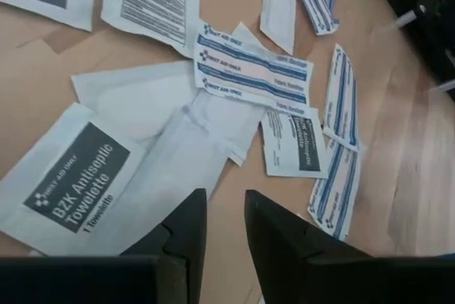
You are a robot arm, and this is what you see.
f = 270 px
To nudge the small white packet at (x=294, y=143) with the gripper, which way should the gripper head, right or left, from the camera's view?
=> Right
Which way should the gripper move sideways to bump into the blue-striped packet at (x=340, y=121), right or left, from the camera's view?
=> Right
